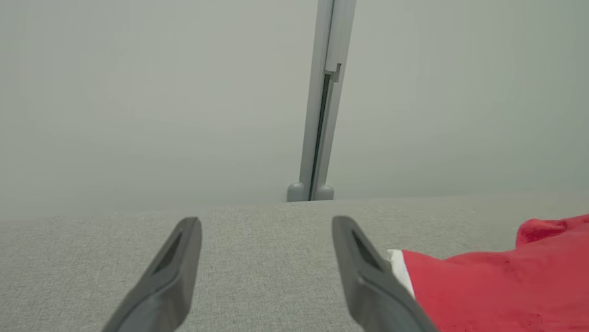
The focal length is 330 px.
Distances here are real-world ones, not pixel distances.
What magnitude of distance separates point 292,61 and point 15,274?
559 mm

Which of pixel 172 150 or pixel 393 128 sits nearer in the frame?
pixel 172 150

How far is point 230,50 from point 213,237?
0.411m

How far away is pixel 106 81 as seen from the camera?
60.6 centimetres

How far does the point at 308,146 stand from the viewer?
29.71 inches

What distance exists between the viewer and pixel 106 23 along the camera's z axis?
1.872 feet

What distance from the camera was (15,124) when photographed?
0.594 metres

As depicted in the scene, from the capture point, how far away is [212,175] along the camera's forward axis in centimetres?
72.8

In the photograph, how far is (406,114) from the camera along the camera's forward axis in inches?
29.76

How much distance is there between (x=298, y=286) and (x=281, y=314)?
35 millimetres

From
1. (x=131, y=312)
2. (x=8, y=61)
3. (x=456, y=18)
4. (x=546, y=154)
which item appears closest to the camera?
(x=131, y=312)

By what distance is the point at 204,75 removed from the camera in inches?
25.30

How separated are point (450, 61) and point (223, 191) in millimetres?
557

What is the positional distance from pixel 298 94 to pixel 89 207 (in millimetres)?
513

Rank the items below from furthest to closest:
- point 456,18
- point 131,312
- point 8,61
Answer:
1. point 456,18
2. point 8,61
3. point 131,312

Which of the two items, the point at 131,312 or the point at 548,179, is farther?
the point at 548,179

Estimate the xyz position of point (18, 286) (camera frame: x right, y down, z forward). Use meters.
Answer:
(-0.240, 0.104, 0.259)

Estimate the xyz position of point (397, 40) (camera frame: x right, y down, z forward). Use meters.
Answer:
(0.200, -0.243, 0.686)

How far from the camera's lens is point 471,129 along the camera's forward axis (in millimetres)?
809

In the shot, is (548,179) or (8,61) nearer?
(8,61)

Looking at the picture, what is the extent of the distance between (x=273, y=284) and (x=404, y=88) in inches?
22.72

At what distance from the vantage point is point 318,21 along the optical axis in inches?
25.69

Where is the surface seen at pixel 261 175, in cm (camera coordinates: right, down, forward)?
(-7.5, 2.1, 75.7)
